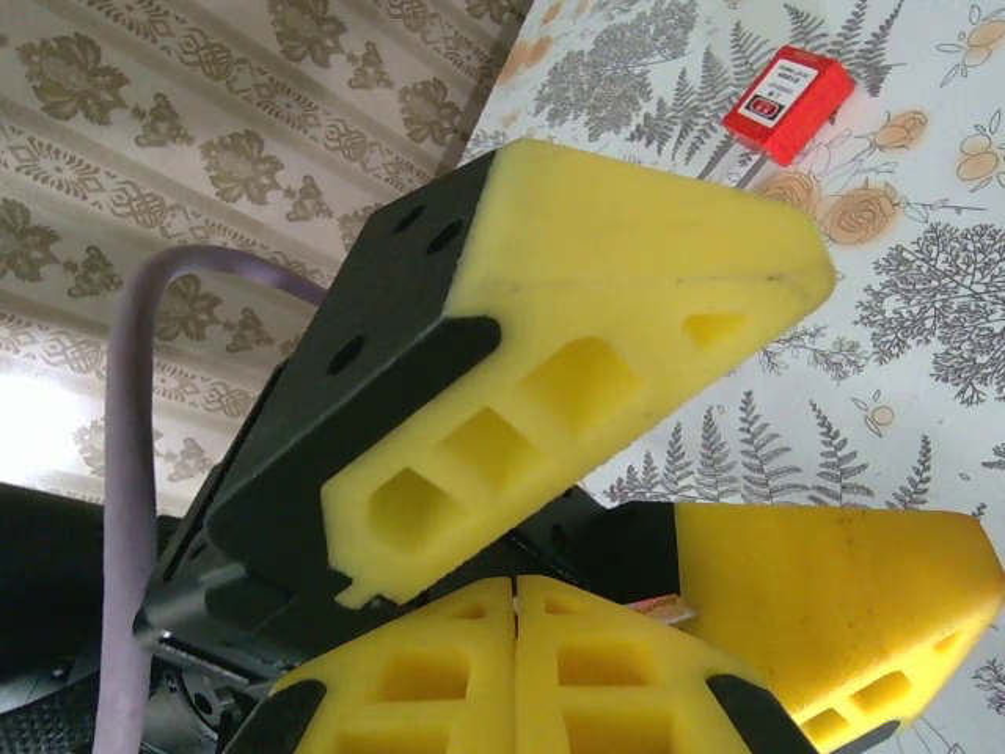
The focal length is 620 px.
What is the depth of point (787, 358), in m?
0.264
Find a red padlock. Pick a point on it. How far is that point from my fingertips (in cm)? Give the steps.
Where the fingertips would meet: at (514, 610), depth ~ 9.3 cm
Red padlock: at (785, 98), depth ~ 28.5 cm
Ahead = object depth - fingertip depth = 28.5 - 9.3 = 19.2 cm
Right of the fingertips ~ 13.0 cm
Down from the fingertips ~ -16.6 cm
Total distance = sqrt(ahead**2 + right**2 + down**2) = sqrt(19.2**2 + 13.0**2 + (-16.6)**2) = 28.5 cm
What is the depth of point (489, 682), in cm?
6.3
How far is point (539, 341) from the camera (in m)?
0.054
